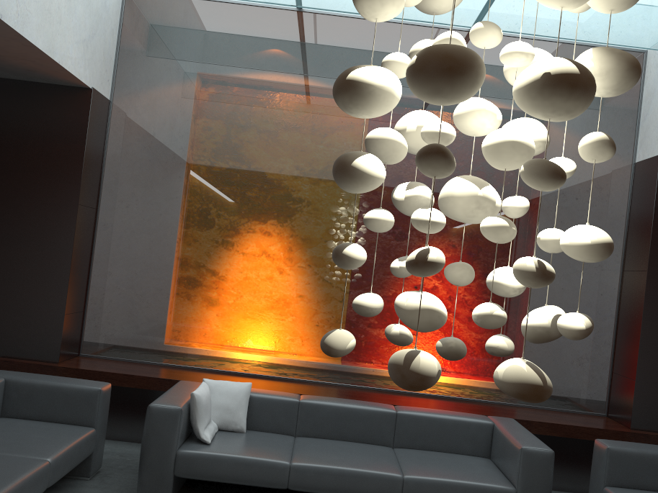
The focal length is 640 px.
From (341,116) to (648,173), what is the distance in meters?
2.84

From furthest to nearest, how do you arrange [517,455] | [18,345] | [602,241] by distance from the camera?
[18,345] → [517,455] → [602,241]

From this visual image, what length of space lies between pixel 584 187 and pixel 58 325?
4.95 metres

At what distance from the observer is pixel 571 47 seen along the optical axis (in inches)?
240

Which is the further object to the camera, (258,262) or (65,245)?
(258,262)

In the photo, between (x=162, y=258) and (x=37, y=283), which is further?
(x=162, y=258)

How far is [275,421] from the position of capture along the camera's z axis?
487cm

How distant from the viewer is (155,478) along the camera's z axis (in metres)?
4.18

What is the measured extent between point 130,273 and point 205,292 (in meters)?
0.73

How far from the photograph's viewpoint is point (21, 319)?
5500mm

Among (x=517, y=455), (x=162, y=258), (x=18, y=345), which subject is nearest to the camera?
(x=517, y=455)

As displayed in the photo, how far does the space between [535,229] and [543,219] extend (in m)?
0.12

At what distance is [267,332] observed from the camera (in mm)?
5985

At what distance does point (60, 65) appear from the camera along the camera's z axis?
4.96 metres

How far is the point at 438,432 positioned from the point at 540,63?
4082 mm

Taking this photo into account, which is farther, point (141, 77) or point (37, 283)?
point (141, 77)

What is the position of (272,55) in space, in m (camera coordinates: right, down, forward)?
(-0.53, -1.80, 6.07)

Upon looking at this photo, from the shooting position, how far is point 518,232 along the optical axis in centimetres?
604

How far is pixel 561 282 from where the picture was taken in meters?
6.02

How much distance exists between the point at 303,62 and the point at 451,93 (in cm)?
511

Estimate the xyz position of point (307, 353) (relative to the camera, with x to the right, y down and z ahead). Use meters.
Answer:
(-0.20, 1.00, 5.98)

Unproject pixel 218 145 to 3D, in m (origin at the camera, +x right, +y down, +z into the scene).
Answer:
(-1.04, -0.96, 6.04)

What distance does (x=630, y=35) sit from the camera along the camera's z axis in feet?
16.9
